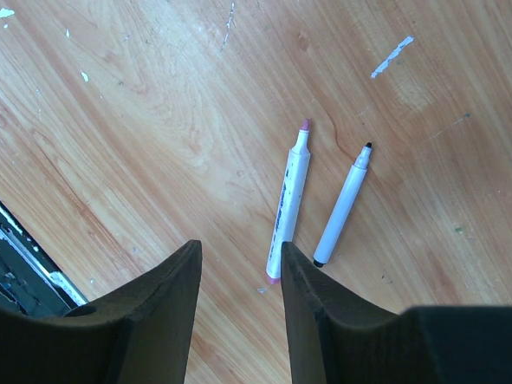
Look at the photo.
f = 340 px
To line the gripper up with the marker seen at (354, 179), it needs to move 64 mm to the right.
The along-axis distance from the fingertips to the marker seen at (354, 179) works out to 57 mm.
